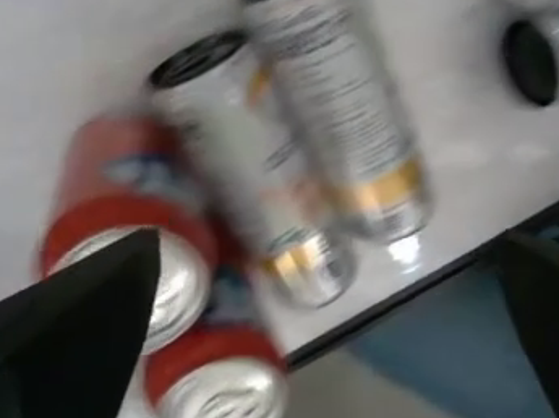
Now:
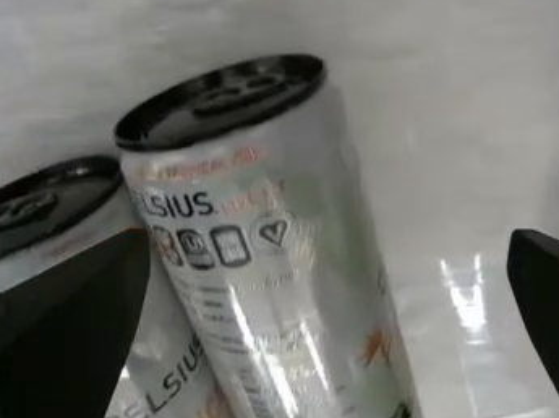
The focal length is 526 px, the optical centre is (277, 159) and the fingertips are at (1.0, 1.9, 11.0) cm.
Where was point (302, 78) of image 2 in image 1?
out of view
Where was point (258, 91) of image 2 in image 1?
out of view
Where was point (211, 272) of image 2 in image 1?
[312, 54]
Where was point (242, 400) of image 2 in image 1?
[329, 134]
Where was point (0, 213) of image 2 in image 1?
[179, 65]
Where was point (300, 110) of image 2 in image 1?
out of view
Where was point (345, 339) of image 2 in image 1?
[377, 83]
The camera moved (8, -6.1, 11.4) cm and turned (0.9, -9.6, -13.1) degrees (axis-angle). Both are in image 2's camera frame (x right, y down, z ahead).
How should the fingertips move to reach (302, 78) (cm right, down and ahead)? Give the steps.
Same point in image 1: out of view, so can't triangulate
Depth by eye ~ 12.6 cm
Right of the camera = (x - centre x) * depth / focal length = (302 - 277) * 12.6 / 526 = 0.6 cm
Down from the camera = (y - centre y) * depth / focal length = (78 - 159) * 12.6 / 526 = -1.9 cm
Offset = (right, down, depth) - fingertips = (0.6, -1.9, 12.6) - (1.0, 1.9, 11.0) = (-0.4, -3.8, 1.6) cm
Between the fingers? no
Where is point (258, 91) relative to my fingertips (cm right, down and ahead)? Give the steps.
Same point in image 1: out of view, so can't triangulate
Depth by eye ~ 12.6 cm
Right of the camera = (x - centre x) * depth / focal length = (258 - 277) * 12.6 / 526 = -0.5 cm
Down from the camera = (y - centre y) * depth / focal length = (91 - 159) * 12.6 / 526 = -1.6 cm
Offset = (right, down, depth) - fingertips = (-0.5, -1.6, 12.6) - (1.0, 1.9, 11.0) = (-1.5, -3.5, 1.6) cm
Between the fingers? no
